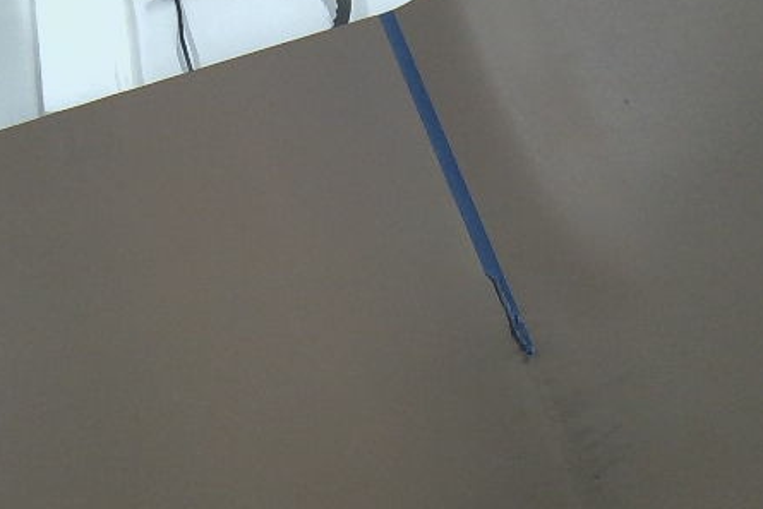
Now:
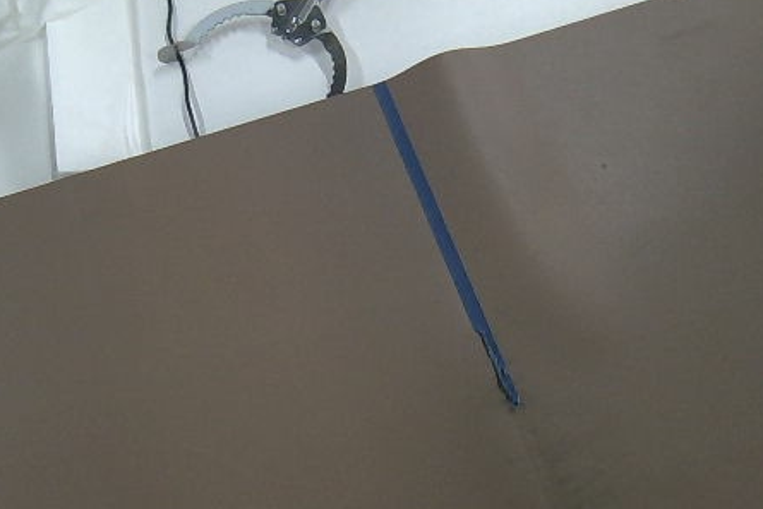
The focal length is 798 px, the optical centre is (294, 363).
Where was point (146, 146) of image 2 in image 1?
[137, 81]
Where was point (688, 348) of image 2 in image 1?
[713, 295]
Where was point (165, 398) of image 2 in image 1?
[158, 347]
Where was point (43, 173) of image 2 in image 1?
[29, 110]
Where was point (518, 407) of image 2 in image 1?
[532, 356]
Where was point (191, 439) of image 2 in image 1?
[186, 390]
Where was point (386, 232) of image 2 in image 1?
[393, 171]
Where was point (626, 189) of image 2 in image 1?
[650, 125]
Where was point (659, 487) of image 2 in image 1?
[680, 441]
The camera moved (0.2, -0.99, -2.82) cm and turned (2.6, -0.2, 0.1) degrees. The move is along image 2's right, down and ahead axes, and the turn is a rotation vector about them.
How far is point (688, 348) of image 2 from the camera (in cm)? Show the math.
Match in image 1: (713, 295)
Lens distortion: small
Corrected for the turn = (713, 295) rotated by (-2.6, 0.2, -0.1) degrees = (715, 331)
Disparity in x = 715 - 688 = 27 px
Pixels from centre = 715 - 294 = 421 px
Depth = (focal length · move right - pixels from centre · move ahead) / disparity = (798 · 0.2 - 421 · (-2.82)) / 27 = (159.6 - (-1187.22)) / 27 = 1346.82 / 27 = 49.9 cm
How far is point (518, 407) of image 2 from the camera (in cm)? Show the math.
Match in image 1: (532, 356)
Lens distortion: small
Corrected for the turn = (532, 356) rotated by (-2.6, 0.2, -0.1) degrees = (535, 392)
Disparity in x = 535 - 518 = 17 px
Pixels from centre = 535 - 294 = 241 px
Depth = (focal length · move right - pixels from centre · move ahead) / disparity = (798 · 0.2 - 241 · (-2.82)) / 17 = (159.6 - (-679.62)) / 17 = 839.22 / 17 = 49.4 cm
